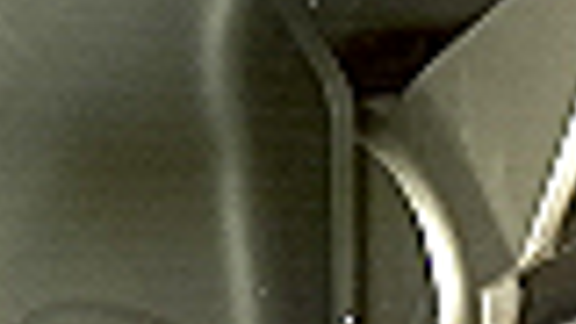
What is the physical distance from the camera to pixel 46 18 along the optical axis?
224 mm

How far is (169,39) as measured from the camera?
24.3 cm

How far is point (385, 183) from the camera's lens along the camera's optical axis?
0.241 m

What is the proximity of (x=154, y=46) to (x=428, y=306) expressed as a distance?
138 mm

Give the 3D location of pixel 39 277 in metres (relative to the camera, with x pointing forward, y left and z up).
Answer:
(0.237, 0.089, -0.042)

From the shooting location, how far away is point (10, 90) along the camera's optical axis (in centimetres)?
22.2

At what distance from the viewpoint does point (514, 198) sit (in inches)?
8.48

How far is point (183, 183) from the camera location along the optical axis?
0.255 meters

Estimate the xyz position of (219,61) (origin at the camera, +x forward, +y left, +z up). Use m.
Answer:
(0.250, 0.026, 0.039)

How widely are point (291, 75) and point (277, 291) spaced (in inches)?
3.65

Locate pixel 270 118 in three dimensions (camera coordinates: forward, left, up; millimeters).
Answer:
(249, 7, 17)

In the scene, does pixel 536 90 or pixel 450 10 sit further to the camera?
pixel 450 10

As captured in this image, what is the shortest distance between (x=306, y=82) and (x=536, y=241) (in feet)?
0.324

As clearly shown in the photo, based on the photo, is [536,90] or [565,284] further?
[565,284]

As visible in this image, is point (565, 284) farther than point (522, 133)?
Yes

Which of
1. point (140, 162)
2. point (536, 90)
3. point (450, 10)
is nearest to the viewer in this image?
point (536, 90)

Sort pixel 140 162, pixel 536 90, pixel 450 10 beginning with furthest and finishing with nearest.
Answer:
1. pixel 450 10
2. pixel 140 162
3. pixel 536 90

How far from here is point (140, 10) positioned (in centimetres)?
23.7

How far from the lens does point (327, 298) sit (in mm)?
262

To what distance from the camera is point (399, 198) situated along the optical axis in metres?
0.234

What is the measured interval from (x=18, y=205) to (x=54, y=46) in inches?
2.22

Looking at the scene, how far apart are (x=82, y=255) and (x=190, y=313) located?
5.1 centimetres

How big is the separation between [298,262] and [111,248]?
0.239 feet
